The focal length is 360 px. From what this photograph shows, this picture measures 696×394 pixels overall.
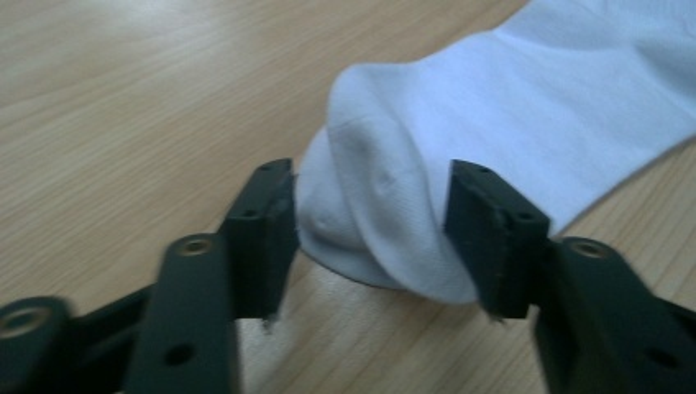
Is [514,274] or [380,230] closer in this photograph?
[514,274]

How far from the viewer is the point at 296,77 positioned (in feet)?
0.513

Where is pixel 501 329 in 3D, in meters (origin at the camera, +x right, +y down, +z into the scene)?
(0.049, 0.042, 0.113)

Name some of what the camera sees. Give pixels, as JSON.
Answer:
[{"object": "white sock", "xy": [427, 164]}]

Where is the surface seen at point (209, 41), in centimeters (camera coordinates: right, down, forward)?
(-6.5, -7.3, 16.7)

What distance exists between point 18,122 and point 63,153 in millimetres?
28

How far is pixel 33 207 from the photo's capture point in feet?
0.434

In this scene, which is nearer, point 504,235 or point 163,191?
point 504,235

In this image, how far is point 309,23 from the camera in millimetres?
171

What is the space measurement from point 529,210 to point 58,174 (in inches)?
6.48

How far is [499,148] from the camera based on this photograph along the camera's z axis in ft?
0.439

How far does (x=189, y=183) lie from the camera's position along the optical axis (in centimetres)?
13.6

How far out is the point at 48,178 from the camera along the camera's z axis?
137 mm

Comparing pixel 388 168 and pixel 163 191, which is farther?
pixel 163 191

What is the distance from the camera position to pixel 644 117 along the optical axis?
0.473ft

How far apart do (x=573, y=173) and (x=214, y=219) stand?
0.135 meters

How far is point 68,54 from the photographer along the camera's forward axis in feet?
0.541

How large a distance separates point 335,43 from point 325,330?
0.410 feet
